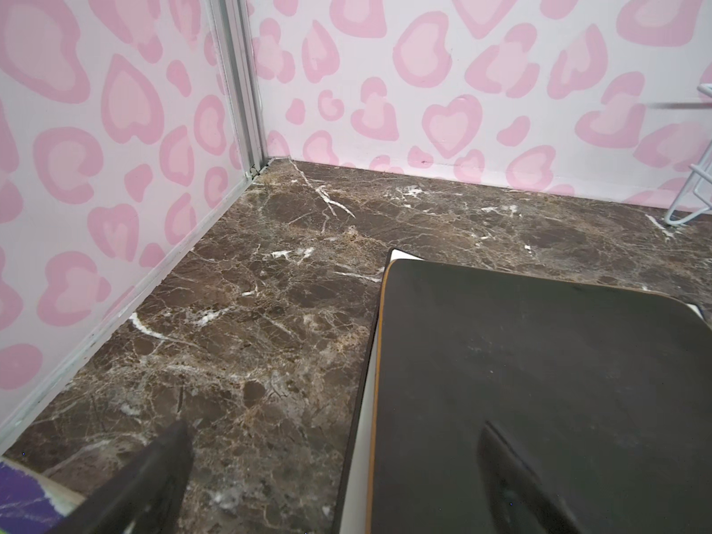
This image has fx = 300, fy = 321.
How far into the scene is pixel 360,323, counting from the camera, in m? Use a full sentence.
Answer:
The estimated depth of pixel 360,323 from the camera is 0.246 m.
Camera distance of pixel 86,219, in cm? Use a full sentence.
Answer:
Relative to the camera, pixel 86,219 sits at a depth of 25.3 cm.
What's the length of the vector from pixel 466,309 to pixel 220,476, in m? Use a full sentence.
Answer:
Taking depth into account, pixel 466,309 and pixel 220,476 are 0.177 m apart.
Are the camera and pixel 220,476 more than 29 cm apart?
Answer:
no
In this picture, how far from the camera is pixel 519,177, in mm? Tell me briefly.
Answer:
The distance between the lens and pixel 519,177 is 433 mm.
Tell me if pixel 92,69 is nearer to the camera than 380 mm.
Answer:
yes
